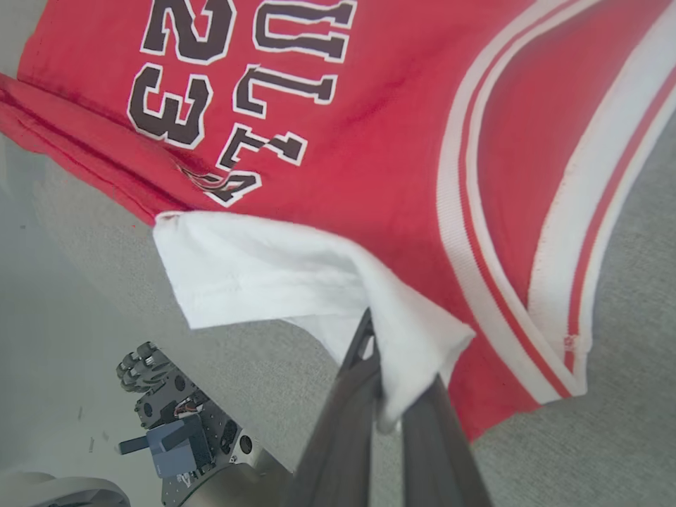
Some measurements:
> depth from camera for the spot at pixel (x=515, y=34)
13.0 cm
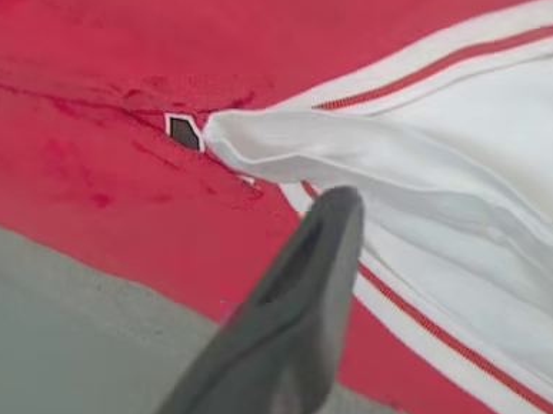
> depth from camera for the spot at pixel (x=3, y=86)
39.7 cm
